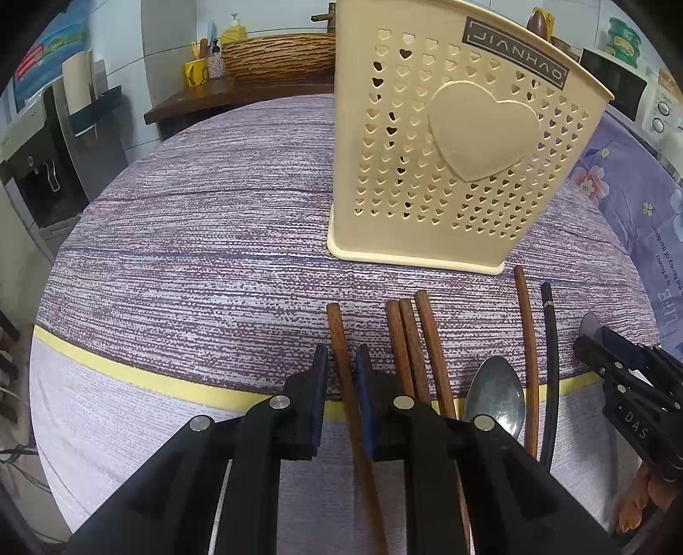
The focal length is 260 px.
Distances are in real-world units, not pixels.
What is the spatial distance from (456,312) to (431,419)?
0.096 metres

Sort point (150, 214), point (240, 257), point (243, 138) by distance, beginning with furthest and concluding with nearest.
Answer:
point (243, 138), point (150, 214), point (240, 257)

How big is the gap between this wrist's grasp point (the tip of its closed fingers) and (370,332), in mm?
21

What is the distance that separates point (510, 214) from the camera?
127 millimetres

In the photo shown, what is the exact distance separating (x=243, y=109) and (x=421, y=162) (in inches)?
15.63

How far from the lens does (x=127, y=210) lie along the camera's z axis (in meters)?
0.189

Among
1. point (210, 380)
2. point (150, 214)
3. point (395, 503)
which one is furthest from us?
point (150, 214)

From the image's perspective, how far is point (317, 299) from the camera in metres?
0.149

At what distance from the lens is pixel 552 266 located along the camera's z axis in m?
0.184

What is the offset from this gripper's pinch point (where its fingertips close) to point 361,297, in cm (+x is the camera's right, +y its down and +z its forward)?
(1.1, -2.8, 2.1)

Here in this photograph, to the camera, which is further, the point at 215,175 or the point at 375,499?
the point at 215,175

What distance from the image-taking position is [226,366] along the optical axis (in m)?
0.122

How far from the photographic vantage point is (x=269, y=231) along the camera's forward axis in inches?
7.00

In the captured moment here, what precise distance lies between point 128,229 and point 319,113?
1.003 ft

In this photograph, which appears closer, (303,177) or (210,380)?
(210,380)

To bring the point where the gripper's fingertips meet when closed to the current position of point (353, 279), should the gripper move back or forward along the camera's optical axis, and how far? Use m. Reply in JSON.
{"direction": "forward", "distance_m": 0.029}

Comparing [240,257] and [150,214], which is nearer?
[240,257]

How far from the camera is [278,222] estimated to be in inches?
7.25

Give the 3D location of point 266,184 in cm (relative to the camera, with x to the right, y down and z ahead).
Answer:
(-6.7, -9.0, 21.1)

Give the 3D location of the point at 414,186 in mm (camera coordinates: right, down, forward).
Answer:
(37, -50, 122)

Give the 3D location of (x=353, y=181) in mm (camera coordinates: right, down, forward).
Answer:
(5, -52, 122)

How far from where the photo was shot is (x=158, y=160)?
24.2 centimetres

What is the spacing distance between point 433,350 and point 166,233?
0.208 meters

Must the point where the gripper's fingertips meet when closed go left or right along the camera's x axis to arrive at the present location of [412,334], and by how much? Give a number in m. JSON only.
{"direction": "right", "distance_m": 0.038}

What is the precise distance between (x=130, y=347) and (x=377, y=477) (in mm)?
156

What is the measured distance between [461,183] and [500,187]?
0.024 m

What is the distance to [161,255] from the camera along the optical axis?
160 millimetres
